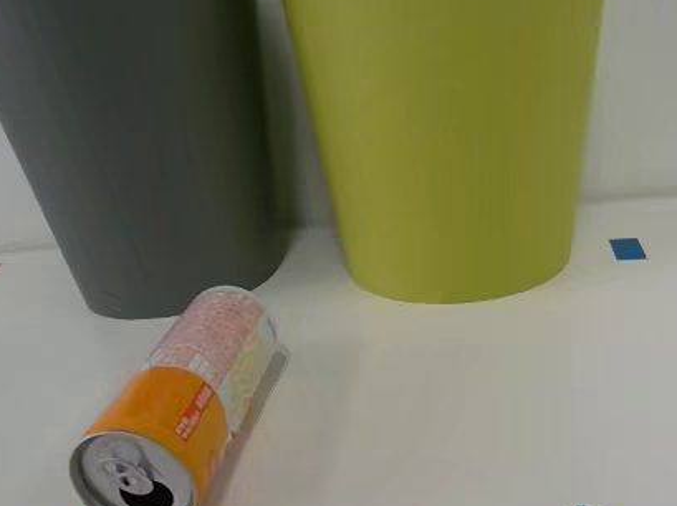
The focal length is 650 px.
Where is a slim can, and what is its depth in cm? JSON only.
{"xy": [182, 405], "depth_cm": 26.1}
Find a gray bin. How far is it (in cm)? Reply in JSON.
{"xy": [134, 129], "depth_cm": 38.2}
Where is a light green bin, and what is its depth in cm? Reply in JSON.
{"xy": [447, 65], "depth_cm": 32.8}
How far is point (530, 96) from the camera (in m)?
0.340
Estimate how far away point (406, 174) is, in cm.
36.8
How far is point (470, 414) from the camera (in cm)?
30.4
